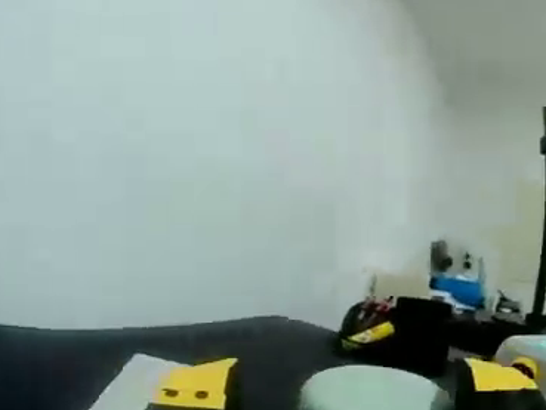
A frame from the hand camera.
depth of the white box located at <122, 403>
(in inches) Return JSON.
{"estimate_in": 7.9}
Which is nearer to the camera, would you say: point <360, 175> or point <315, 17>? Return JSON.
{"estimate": "point <315, 17>"}
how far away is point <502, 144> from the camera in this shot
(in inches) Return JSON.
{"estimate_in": 74.4}
